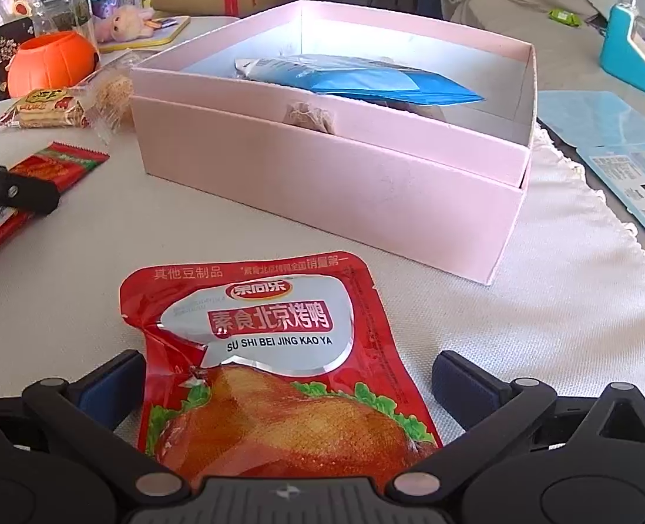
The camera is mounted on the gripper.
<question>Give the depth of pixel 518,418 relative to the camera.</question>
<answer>7.5cm.</answer>
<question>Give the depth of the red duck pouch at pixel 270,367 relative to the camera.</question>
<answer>12.1cm.</answer>
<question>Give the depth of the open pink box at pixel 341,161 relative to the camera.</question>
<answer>17.5cm.</answer>
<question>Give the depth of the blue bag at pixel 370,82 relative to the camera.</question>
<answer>18.2cm.</answer>
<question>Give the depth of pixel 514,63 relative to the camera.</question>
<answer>27.9cm.</answer>
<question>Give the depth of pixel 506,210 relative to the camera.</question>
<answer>15.5cm.</answer>
